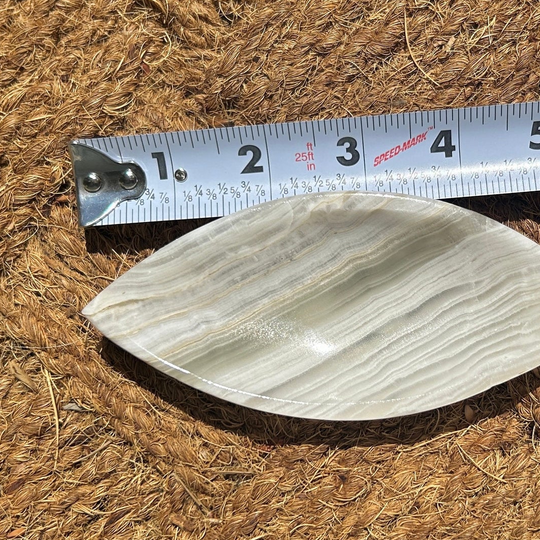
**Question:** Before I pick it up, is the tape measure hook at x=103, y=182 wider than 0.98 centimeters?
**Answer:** Yep.

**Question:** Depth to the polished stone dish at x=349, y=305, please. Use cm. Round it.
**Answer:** 17 centimeters.

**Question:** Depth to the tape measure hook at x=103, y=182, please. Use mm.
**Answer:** 167 millimeters.

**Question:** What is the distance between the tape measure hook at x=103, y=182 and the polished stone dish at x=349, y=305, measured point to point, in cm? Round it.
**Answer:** 7 centimeters.

